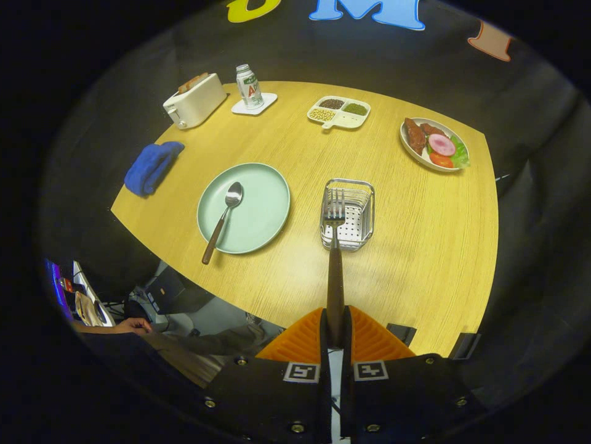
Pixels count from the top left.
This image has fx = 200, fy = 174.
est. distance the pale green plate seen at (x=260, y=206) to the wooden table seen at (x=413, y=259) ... 32.2 cm
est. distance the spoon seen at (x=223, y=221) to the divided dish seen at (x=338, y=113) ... 43.7 cm
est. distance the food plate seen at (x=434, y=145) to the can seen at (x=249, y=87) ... 55.5 cm
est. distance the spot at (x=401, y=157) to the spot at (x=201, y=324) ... 158.7 cm
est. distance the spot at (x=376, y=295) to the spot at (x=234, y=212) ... 33.5 cm
